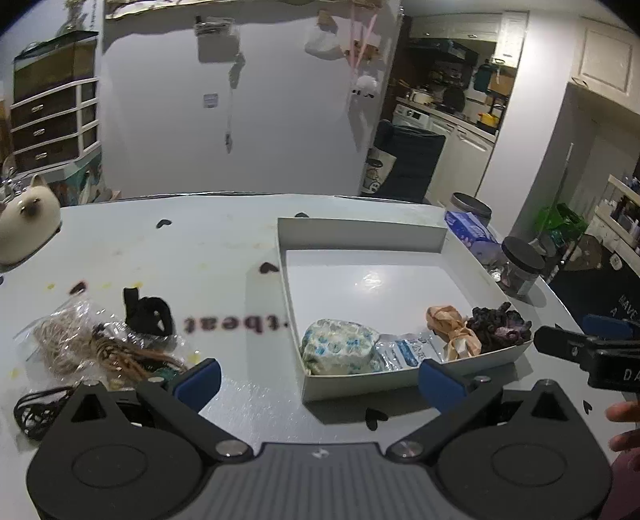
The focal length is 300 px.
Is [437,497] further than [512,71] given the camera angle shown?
No

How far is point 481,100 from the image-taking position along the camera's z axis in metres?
2.068

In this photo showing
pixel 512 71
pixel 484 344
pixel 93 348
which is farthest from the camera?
pixel 512 71

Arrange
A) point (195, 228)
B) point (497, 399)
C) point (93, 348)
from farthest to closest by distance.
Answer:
1. point (195, 228)
2. point (93, 348)
3. point (497, 399)

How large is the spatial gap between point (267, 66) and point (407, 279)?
95.9 centimetres

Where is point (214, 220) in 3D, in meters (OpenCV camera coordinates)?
(-0.187, -0.128, 0.500)

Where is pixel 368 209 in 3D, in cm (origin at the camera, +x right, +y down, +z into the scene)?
(10.5, -17.7, 61.9)

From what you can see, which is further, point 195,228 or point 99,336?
point 195,228

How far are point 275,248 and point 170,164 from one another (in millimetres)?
896

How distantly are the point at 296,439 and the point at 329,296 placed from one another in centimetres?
19.9

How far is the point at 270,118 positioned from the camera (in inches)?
39.49

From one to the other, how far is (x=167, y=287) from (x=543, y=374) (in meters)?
0.558

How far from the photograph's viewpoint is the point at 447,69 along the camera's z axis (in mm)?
2329

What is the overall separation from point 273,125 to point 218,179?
315 mm

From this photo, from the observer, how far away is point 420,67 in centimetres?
252.5

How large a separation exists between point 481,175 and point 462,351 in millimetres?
1996

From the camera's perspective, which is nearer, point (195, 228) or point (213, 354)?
point (213, 354)

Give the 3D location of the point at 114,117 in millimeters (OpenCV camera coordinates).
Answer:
(-801, -683, 807)

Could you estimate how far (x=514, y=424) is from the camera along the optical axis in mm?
61

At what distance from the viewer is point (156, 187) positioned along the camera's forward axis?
1.070 metres

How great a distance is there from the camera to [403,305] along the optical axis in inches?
16.06

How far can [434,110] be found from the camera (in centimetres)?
215.9

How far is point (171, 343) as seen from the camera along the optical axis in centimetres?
28.4
